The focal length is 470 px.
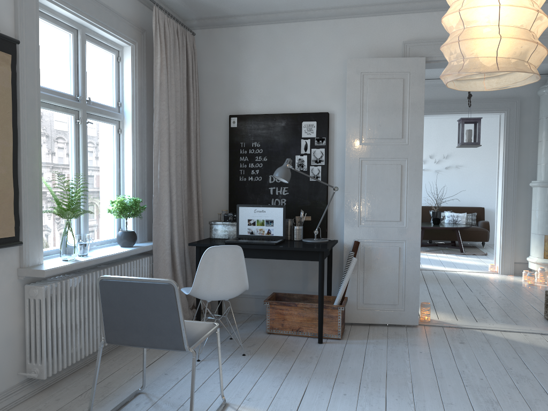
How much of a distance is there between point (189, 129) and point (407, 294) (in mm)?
2455

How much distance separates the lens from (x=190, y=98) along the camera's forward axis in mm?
4338

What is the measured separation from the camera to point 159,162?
3.87m

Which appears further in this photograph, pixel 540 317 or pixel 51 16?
pixel 540 317

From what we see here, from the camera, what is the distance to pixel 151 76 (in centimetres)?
414

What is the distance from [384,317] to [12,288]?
294 centimetres

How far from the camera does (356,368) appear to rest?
3.23 metres

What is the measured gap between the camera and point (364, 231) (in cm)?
418

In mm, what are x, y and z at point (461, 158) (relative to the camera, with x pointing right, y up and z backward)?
(4198, 1247, -10651)

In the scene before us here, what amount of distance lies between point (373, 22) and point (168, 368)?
10.9 ft

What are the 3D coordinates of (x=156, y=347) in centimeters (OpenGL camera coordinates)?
(-57, -65, -231)

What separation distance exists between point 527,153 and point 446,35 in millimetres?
3451

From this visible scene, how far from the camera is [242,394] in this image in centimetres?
280

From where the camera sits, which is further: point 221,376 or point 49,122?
point 49,122

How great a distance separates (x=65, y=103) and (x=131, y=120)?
720mm

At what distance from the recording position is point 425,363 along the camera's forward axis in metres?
3.33

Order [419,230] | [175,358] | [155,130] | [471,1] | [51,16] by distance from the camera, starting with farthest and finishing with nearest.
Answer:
[419,230], [155,130], [175,358], [51,16], [471,1]

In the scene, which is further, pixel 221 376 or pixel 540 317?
pixel 540 317

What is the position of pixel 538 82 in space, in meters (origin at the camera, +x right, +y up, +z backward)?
(3.70, 1.84, -6.64)

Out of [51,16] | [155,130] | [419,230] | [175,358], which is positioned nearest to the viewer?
[51,16]

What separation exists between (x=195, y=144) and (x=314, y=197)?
123cm

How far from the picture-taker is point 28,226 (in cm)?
274

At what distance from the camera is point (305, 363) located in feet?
10.9
